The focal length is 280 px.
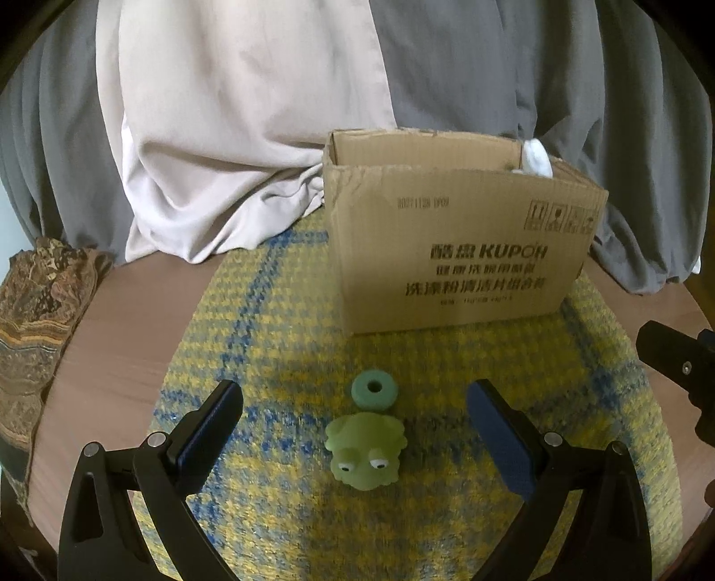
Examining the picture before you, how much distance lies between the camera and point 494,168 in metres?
0.27

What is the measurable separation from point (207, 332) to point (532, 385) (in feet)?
1.05

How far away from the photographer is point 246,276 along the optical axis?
12.85 inches

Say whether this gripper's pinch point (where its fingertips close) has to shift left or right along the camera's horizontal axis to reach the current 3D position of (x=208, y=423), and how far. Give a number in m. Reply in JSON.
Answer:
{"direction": "left", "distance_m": 0.048}

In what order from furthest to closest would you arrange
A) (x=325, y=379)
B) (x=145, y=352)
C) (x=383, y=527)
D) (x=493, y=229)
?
(x=145, y=352) > (x=325, y=379) > (x=493, y=229) > (x=383, y=527)

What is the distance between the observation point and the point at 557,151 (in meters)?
0.27

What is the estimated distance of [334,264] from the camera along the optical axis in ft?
0.65

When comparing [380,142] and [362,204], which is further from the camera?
[380,142]

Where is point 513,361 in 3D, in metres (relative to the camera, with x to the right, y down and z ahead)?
(0.143, 0.052, 0.213)

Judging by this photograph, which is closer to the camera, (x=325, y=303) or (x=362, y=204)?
(x=362, y=204)

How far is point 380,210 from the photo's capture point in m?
0.16

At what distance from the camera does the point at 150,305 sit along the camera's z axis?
1.013 ft

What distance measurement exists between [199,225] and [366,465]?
35.3cm

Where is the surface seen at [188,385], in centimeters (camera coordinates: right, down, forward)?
(-15.5, 7.7, 21.5)

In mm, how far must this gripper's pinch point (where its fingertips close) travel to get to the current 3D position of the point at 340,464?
54

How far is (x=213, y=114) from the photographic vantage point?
243 mm

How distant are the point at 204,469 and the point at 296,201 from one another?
39.6 centimetres

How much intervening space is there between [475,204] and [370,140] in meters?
0.15

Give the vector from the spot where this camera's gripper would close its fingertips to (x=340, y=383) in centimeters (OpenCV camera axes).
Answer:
(-1.1, 2.9, 8.4)

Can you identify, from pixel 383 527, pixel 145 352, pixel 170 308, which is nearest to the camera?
pixel 383 527

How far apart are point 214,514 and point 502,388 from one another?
246mm

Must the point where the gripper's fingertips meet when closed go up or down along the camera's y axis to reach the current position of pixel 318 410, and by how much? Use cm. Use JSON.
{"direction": "down", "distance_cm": 4.7}

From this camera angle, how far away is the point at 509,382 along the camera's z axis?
200mm

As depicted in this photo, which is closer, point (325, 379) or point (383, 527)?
point (383, 527)

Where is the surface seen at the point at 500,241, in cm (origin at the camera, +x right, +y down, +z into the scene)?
(10.5, -4.5, 17.5)

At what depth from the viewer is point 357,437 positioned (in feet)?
0.50

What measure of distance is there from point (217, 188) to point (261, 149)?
85mm
